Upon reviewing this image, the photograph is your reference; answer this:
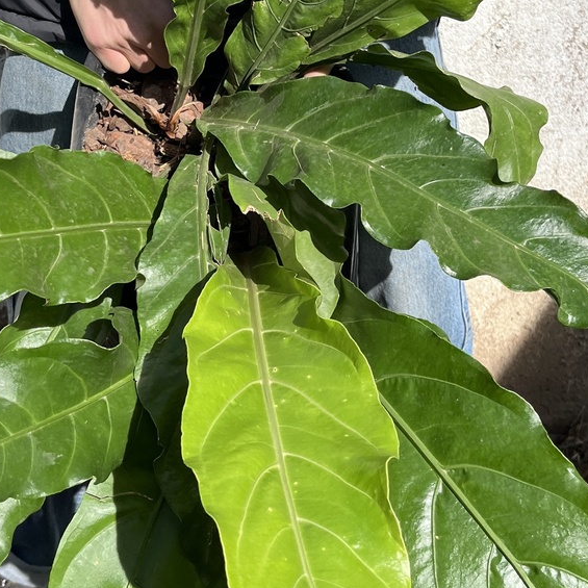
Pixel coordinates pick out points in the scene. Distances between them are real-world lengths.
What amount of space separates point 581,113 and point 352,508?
3.63 ft

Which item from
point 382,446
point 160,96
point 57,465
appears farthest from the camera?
point 160,96

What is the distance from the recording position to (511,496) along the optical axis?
69 centimetres

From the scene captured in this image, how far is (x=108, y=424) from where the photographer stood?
73 centimetres

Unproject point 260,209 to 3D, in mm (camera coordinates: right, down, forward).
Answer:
(-26, -66, 706)

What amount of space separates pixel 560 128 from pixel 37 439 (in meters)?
1.11

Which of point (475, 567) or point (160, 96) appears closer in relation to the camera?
point (475, 567)

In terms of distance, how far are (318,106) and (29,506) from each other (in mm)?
432

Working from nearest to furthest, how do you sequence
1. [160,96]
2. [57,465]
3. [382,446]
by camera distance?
[382,446]
[57,465]
[160,96]

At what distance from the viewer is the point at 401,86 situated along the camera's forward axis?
0.97 metres

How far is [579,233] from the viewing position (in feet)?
2.33

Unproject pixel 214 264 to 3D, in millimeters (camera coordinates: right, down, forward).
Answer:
(-67, -24, 753)

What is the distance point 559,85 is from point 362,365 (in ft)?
3.31

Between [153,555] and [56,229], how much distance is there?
29 cm

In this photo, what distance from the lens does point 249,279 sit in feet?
2.46

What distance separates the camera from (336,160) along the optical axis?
742 millimetres

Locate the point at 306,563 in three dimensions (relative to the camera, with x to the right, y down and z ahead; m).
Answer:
(0.01, 0.17, 0.56)

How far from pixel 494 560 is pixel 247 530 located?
0.23 m

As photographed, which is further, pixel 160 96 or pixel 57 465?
pixel 160 96

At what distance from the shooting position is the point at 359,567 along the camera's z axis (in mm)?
564

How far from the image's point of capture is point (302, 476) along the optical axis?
1.95ft

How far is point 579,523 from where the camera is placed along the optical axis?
673mm
